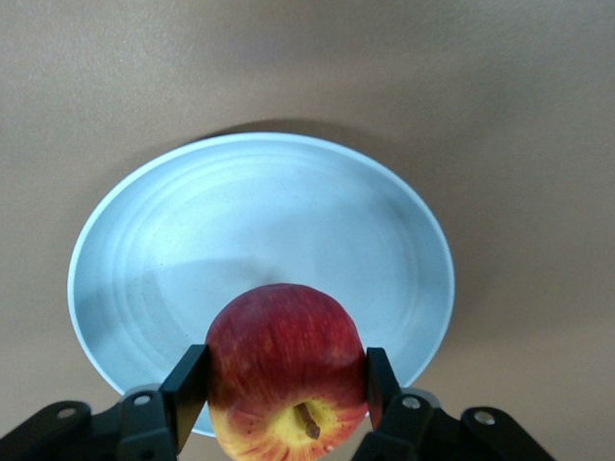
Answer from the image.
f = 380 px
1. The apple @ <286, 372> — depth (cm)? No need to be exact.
around 13 centimetres
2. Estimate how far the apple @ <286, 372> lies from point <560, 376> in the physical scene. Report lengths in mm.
around 246 millimetres
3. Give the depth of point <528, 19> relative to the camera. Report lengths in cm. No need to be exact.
around 17 centimetres
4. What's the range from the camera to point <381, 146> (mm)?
around 187 millimetres
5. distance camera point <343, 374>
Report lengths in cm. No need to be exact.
around 14 centimetres
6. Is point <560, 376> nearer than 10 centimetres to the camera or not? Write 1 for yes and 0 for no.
0
